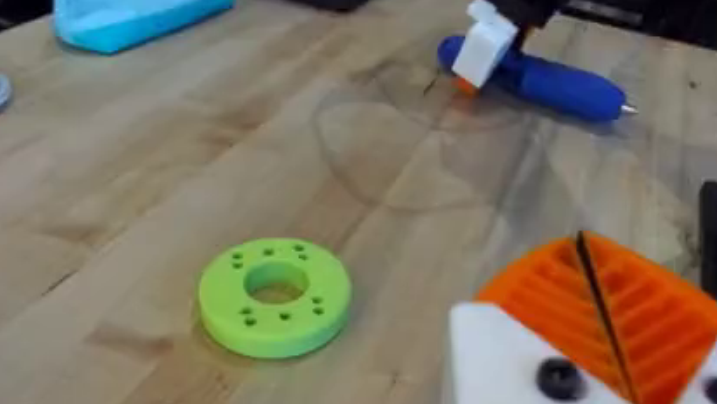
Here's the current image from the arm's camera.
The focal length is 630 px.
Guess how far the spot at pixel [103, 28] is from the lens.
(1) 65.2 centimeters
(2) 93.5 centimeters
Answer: (1)
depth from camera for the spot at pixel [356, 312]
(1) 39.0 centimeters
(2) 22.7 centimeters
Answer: (1)
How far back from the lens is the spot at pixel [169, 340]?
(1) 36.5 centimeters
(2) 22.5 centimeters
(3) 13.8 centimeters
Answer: (1)
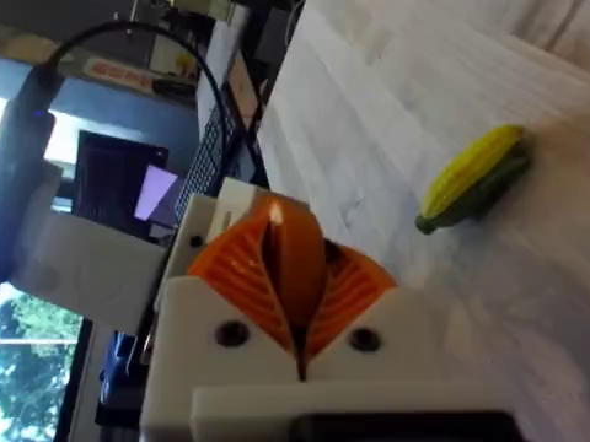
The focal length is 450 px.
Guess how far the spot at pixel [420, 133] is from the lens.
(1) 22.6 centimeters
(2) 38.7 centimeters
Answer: (2)
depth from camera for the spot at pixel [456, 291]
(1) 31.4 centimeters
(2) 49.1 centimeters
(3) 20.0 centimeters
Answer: (1)
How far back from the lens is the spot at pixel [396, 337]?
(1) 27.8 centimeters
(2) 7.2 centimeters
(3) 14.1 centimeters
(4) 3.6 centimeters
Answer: (3)
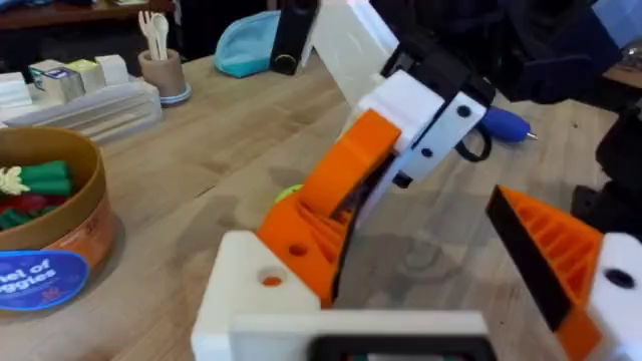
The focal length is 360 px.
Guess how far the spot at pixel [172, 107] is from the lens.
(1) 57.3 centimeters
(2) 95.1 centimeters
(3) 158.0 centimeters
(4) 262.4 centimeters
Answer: (1)
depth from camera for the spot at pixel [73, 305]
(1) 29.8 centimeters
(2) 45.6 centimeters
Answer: (1)
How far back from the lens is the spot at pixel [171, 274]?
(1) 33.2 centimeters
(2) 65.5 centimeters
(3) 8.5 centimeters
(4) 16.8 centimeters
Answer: (1)
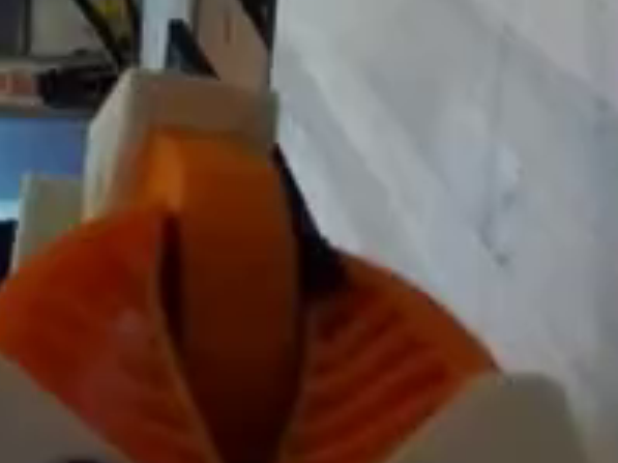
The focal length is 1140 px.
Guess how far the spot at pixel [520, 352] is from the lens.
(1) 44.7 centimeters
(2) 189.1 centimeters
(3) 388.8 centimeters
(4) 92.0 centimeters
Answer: (1)
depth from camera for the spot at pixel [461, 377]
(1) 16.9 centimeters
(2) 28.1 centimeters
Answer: (1)
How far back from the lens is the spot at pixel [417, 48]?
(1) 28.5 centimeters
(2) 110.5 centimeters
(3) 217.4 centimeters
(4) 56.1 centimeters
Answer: (4)
